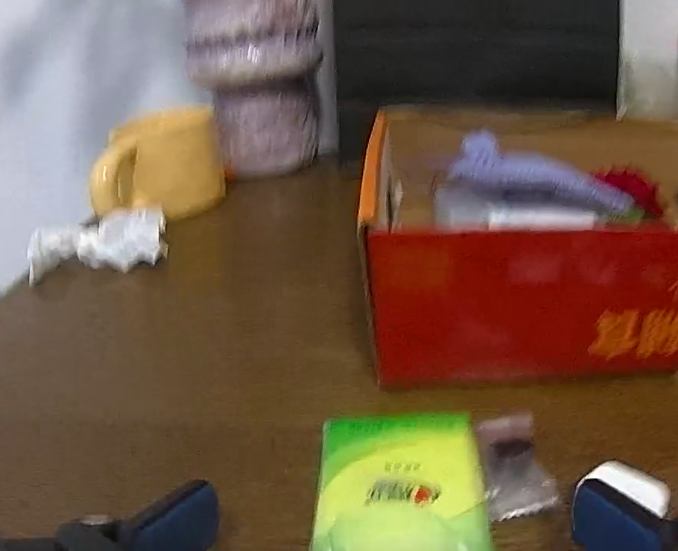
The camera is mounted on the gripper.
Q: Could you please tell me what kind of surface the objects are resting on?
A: A brown tabletop
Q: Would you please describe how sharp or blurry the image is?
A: Somewhat blurry
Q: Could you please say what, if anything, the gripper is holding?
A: Nothing
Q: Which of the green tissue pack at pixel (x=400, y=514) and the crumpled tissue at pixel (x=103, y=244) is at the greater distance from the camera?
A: the crumpled tissue
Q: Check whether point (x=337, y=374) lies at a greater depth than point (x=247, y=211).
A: no
